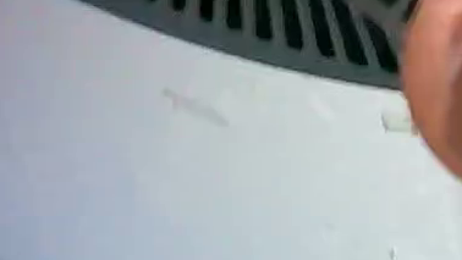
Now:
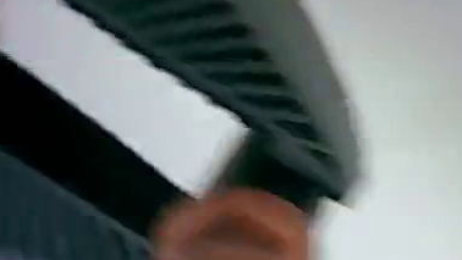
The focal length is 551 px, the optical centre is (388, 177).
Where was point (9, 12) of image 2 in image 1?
out of view
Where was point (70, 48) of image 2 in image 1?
out of view
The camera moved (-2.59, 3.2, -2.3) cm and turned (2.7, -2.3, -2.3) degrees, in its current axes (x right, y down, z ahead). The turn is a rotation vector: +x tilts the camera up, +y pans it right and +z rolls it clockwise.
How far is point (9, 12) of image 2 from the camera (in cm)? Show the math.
Same point in image 1: out of view, so can't triangulate
Depth by eye ≈ 26.5 cm
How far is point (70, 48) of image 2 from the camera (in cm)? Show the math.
Same point in image 1: out of view, so can't triangulate
Depth by eye ≈ 26.9 cm
